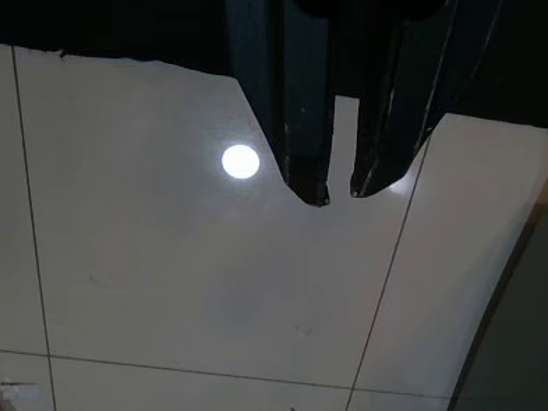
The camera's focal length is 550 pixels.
Q: I need to know: is the surface at (134,347) over 200 cm from the camera?
A: no
Q: What distance separates the surface at (257,408) from the surface at (227,152)? Report lengths in centimetres. Round it.
A: roughly 51 cm
Q: Please report the distance between the lens and the surface at (279,244). Report lengths in centimetres. Round it.
A: roughly 86 cm
Q: camera to the surface at (227,152) distance pls
Report lengths in centimetres. Round it.
A: roughly 79 cm
Q: Report the depth value at the surface at (530,169). Report lengths in centimetres. Round it.
A: roughly 81 cm
Q: what depth is the surface at (427,340) at
Report lengths in centimetres. Round it.
A: roughly 94 cm
